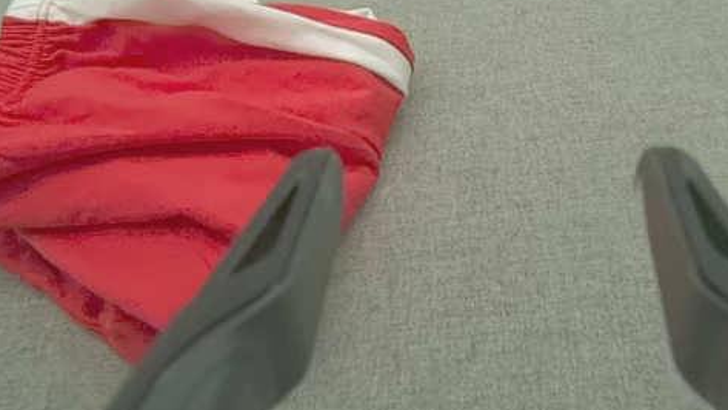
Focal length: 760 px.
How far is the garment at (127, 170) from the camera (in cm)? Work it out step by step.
Real size ≈ 12.3 cm
Edge pixels: (29, 282), (275, 5)
Size in the image = sqrt((275 - 29)^2 + (282 - 5)^2) = 370 px
Distance = focal length * real size / size in the image = 760 * 12.3 / 370 = 25.3 cm
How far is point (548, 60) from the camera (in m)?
0.32
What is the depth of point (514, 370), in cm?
21.4
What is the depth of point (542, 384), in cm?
21.0
